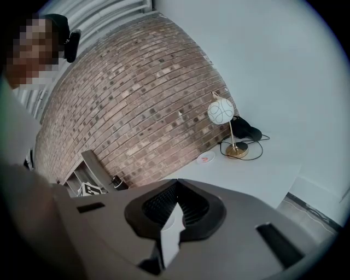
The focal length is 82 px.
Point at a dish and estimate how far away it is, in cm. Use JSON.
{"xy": [206, 158], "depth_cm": 61.1}
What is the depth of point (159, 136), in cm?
62.8
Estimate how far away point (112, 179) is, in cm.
52.7
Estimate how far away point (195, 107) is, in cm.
63.1
